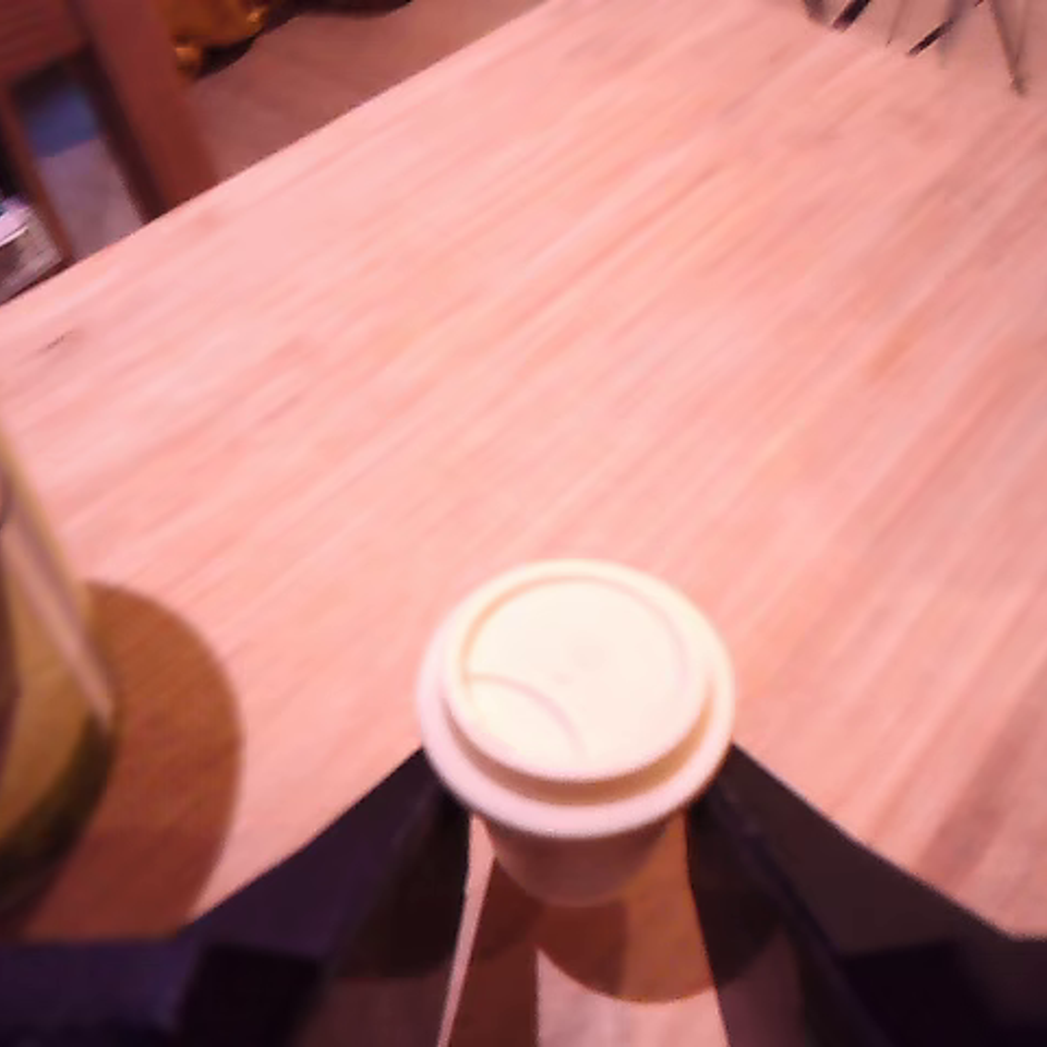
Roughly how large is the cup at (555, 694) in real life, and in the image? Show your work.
True size ≈ 2.9 cm
Edge pixels: (462, 601), (674, 812)
Size in pixels = √((674 − 462)² + (812 − 601)²) = 299 px
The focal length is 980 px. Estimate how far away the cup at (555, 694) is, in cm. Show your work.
Distance from the camera = focal length × true size ÷ size in pixels = 980 × 2.9 ÷ 299 = 9.5 cm
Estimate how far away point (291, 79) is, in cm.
161.5
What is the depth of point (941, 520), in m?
0.187
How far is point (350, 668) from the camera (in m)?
0.169
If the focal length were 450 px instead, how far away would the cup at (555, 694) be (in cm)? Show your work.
Distance from the camera = focal length × true size ÷ size in pixels = 450 × 2.9 ÷ 299 = 4.4 cm
